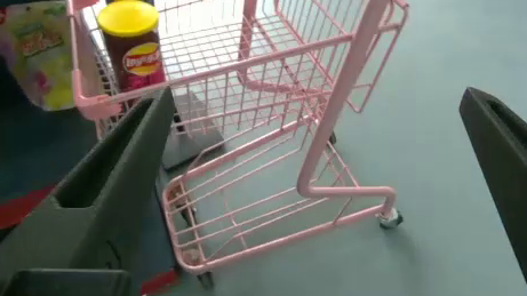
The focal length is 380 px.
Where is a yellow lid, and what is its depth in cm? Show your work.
Pixel: (129, 16)
Edge pixels: (97, 18), (157, 18)
Span in pixels = 157 - 97 = 60 px
Physical span ≈ 6.7 cm
Depth = focal length * physical span / span in pixels = 380 * 6.7 / 60 = 42.4 cm
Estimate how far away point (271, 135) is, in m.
1.20
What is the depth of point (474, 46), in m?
1.65
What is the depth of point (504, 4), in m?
1.85
